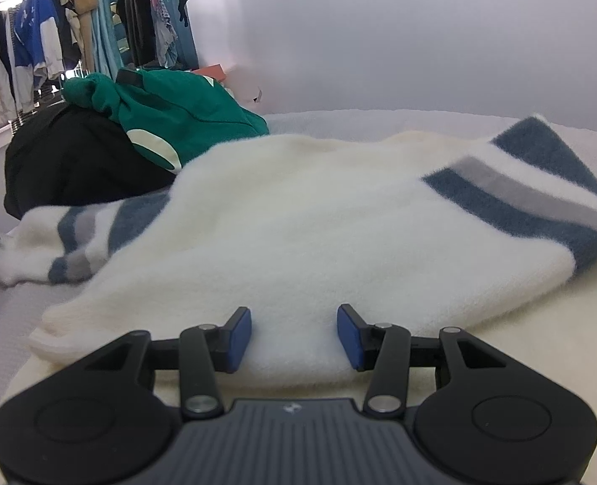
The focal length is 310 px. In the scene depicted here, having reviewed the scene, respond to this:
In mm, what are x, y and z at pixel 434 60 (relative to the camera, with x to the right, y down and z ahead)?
(675, -903, 1254)

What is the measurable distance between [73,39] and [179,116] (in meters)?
1.15

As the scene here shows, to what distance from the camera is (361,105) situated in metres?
1.56

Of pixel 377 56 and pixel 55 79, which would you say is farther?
pixel 377 56

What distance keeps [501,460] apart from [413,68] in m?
1.68

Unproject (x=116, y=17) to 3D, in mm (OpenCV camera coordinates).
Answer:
(-988, -1231, 1155)

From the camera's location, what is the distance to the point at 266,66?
1700 mm

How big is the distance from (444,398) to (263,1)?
2.08 metres

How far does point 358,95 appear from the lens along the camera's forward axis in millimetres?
1543

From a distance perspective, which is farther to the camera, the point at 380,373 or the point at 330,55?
the point at 330,55

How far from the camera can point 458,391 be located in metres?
0.06

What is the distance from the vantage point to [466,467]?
3.7cm

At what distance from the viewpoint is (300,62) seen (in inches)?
62.85

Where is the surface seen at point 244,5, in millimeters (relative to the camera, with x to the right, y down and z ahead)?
(-336, -1493, 1533)

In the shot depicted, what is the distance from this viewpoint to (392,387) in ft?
0.21

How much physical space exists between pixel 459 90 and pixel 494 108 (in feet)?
0.65

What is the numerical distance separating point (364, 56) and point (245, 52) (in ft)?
2.57

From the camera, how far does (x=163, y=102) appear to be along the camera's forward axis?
0.45 meters

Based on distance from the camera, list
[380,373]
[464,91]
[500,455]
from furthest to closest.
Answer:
[464,91] → [380,373] → [500,455]

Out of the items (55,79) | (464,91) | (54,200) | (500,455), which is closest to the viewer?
(500,455)

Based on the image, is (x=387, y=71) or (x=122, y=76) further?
(x=387, y=71)

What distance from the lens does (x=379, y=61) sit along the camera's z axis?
1393 mm

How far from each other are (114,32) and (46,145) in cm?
135.5
